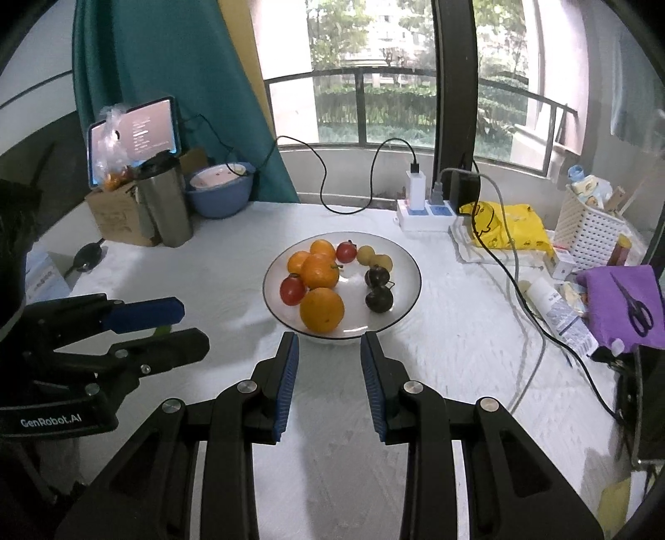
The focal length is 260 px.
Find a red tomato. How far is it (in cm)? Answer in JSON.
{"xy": [291, 289], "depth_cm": 27.3}
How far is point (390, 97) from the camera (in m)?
1.488
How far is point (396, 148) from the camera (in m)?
1.631
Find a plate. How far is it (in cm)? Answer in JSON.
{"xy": [352, 287], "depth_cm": 30.2}
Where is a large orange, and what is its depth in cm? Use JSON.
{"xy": [322, 306], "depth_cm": 23.5}
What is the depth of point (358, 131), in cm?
170.1
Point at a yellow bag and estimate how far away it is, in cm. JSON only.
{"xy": [527, 231], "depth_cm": 27.7}
